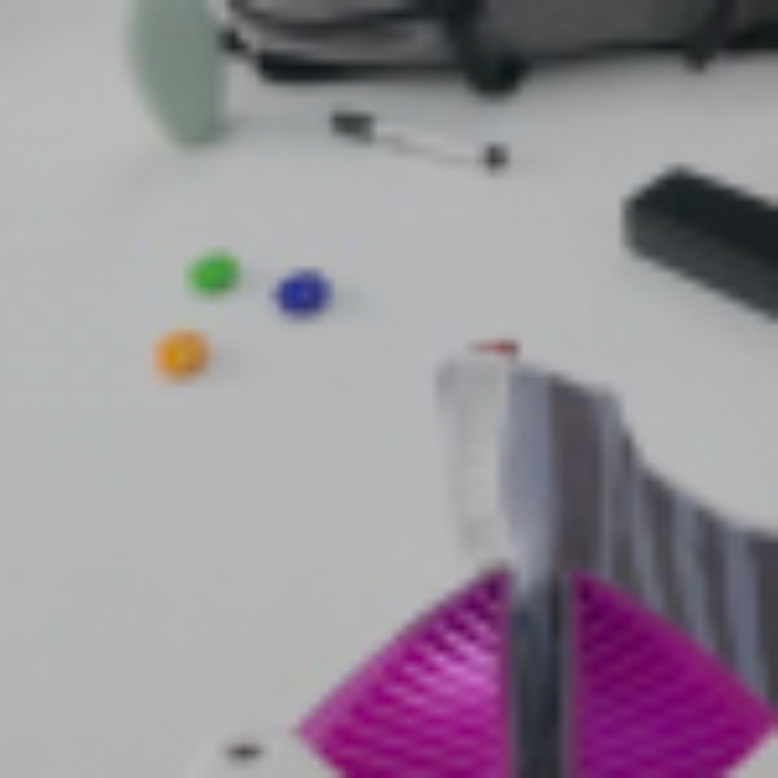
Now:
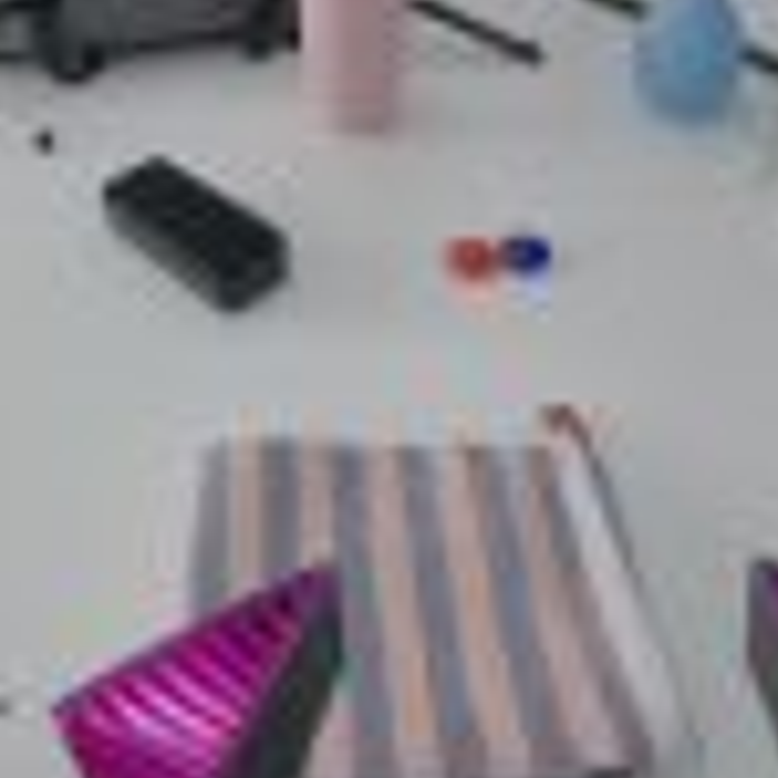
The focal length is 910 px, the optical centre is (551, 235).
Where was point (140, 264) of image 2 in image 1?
[681, 286]
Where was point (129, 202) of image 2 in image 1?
[663, 216]
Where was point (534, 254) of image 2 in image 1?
out of view
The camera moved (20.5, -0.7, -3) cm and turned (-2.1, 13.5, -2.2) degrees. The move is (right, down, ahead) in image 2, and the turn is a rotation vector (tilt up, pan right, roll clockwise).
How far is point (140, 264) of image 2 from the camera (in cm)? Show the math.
Same point in image 1: (681, 286)
Lens distortion: too large to triangulate
Depth by eye ≈ 51.2 cm
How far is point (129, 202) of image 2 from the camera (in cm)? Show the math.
Same point in image 1: (663, 216)
Lens distortion: too large to triangulate
Depth by eye ≈ 50.8 cm
